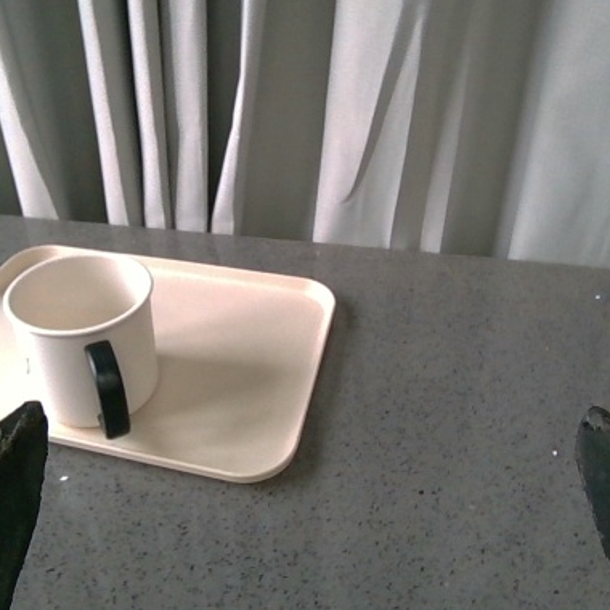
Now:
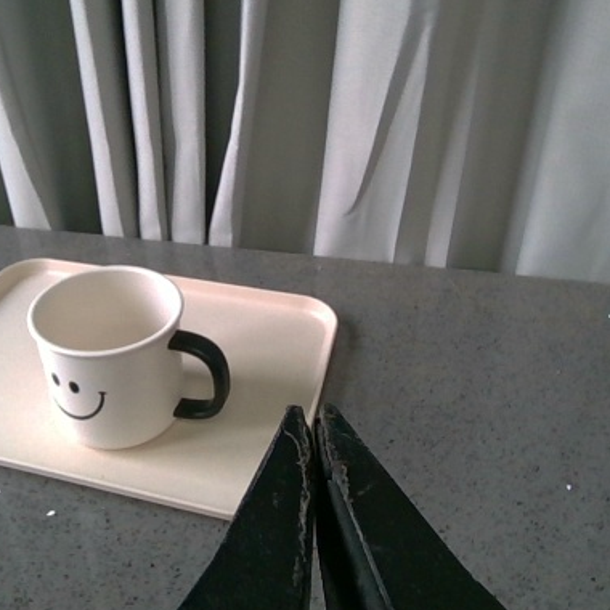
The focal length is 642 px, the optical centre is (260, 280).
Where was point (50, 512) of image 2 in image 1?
[63, 477]
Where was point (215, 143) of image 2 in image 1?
[218, 136]
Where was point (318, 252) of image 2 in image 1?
[317, 239]
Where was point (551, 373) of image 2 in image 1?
[540, 349]
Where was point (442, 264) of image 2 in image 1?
[436, 249]
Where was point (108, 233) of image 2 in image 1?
[113, 222]
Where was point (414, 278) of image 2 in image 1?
[410, 262]
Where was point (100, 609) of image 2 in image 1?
[112, 562]
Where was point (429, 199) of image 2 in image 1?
[423, 187]
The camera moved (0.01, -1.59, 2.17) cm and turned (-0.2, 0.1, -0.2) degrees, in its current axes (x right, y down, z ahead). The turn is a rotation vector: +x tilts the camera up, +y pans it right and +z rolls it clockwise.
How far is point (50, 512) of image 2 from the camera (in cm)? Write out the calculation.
In image 1: (63, 477)
Lens distortion: small
With the camera's turn undone = (63, 477) rotated by (0.2, -0.1, 0.2) degrees = (61, 474)
Parallax in y = 474 - 512 = -38 px
Pixels from centre = 474 - 280 = 194 px
Depth = (focal length · move down - pixels from centre · move ahead) / parallax = (642 · (-1.59) - 194 · 2.17) / (-38) = (-1020.78 - 420.98) / (-38) = -1441.76 / (-38) = 37.9 cm
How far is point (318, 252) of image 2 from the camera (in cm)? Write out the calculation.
In image 1: (317, 239)
Lens distortion: small
With the camera's turn undone = (317, 239) rotated by (0.2, -0.1, 0.2) degrees = (316, 237)
Parallax in y = 237 - 252 = -15 px
Pixels from centre = 237 - 280 = -43 px
Depth = (focal length · move down - pixels from centre · move ahead) / parallax = (642 · (-1.59) - (-43) · 2.17) / (-15) = (-1020.78 - (-93.31)) / (-15) = -927.47 / (-15) = 61.8 cm
